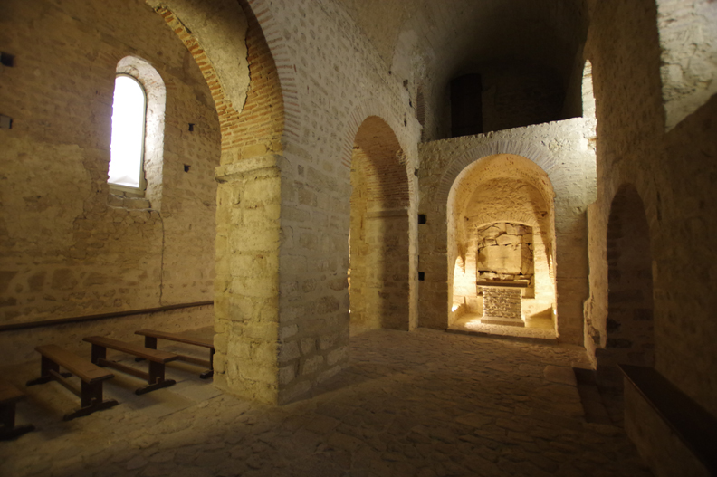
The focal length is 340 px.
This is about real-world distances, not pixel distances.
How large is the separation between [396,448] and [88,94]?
21.7 feet

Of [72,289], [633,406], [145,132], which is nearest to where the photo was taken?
[633,406]

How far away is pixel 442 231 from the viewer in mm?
7453

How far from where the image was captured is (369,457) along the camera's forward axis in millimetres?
2539

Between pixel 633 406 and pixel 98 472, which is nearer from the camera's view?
pixel 98 472

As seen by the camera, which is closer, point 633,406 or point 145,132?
point 633,406

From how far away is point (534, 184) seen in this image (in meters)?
8.18

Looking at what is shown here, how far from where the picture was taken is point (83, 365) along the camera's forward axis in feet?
11.1

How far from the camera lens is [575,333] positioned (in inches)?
243

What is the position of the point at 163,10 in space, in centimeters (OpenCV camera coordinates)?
(-186, -218, 327)

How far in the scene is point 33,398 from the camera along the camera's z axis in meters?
3.50

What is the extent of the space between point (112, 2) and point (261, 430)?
7.03 m

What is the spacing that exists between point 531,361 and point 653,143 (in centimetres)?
348

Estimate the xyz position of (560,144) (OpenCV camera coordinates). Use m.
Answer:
(3.77, -1.76, 6.39)

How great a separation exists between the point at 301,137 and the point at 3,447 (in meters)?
3.59

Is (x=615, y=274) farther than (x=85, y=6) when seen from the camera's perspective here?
No

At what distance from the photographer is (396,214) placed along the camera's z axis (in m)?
7.24

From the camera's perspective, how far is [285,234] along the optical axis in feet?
11.3

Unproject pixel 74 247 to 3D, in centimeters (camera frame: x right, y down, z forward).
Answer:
(-432, 14, 522)

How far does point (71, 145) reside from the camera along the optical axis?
5203 millimetres

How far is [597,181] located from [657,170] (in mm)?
2394

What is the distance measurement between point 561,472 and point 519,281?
28.6 feet

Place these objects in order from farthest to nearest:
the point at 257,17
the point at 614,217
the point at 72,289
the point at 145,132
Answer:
the point at 145,132 > the point at 72,289 > the point at 614,217 > the point at 257,17
